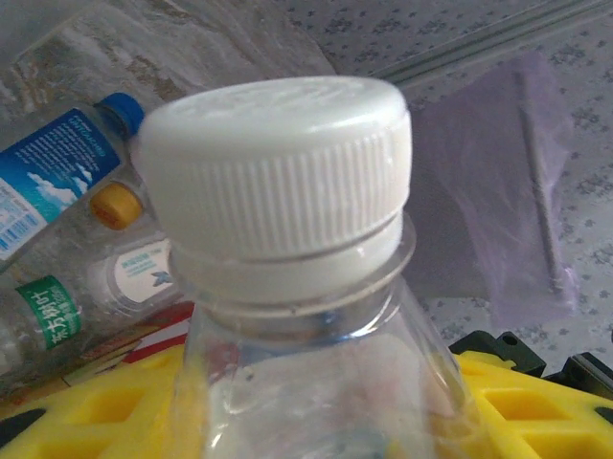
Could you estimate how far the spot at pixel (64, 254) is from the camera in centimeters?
25.5 cm
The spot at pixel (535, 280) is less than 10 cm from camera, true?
no
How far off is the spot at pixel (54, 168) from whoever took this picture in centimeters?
20.6 cm
